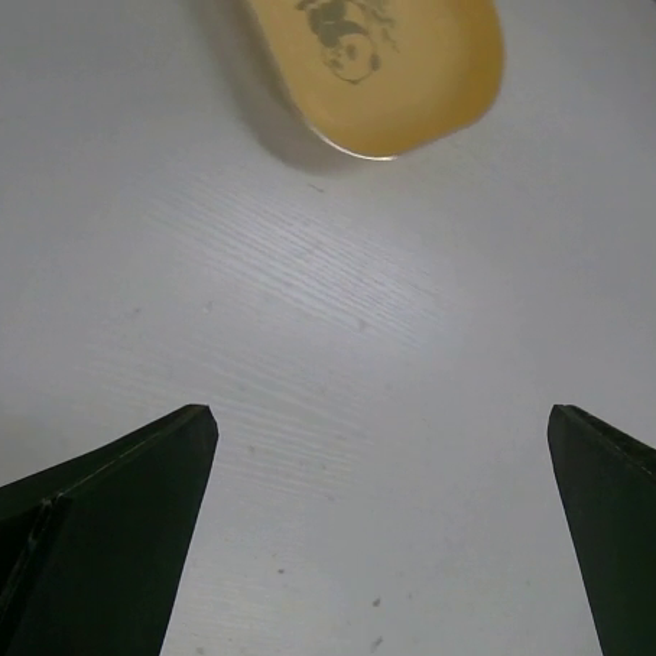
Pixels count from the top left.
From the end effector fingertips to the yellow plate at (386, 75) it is 0.246 m.
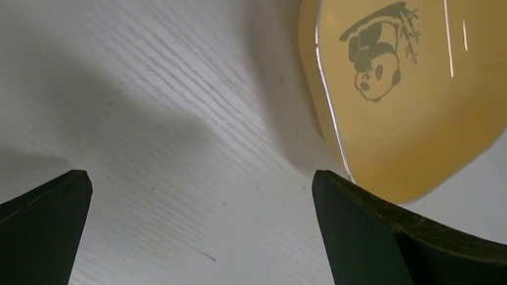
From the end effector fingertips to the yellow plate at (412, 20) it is 0.149 m.
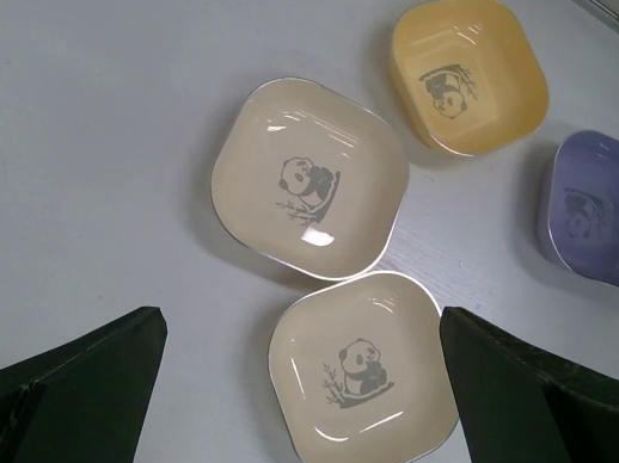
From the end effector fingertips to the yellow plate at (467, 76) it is 0.378 m.
